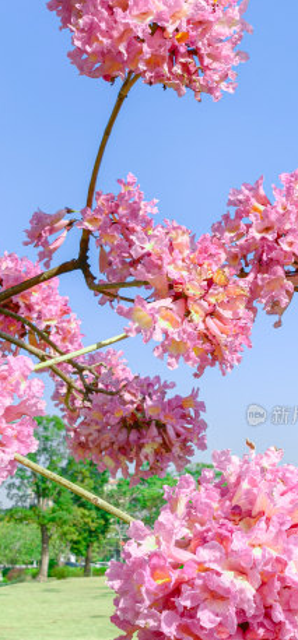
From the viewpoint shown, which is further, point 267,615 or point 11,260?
point 11,260

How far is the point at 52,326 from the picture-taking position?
13.6 feet

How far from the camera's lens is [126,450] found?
3731 mm

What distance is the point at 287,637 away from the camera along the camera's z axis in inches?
60.1

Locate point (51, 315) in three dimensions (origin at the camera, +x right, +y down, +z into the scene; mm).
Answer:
(-500, -21, 4121)

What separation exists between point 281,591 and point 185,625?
0.67 ft

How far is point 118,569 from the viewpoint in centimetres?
162

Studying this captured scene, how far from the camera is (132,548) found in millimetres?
1598

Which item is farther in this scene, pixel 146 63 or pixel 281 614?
pixel 146 63

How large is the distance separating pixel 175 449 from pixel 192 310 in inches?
57.2

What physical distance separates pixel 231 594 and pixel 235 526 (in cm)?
17

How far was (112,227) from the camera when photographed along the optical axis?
274 cm

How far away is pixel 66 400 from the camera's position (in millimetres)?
3884

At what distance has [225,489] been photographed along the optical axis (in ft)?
5.86

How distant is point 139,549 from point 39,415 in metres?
0.42

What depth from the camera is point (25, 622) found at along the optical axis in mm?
16687

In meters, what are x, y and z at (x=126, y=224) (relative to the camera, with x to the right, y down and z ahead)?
(-0.08, -0.32, 2.75)

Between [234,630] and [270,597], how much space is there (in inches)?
3.9

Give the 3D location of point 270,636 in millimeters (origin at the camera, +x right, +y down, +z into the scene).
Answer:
(245, 635, 1546)

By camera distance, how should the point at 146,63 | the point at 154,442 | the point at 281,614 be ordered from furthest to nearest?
the point at 154,442, the point at 146,63, the point at 281,614

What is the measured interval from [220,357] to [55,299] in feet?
6.05

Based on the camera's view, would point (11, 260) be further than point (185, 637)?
Yes

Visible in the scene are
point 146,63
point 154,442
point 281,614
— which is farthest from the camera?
point 154,442
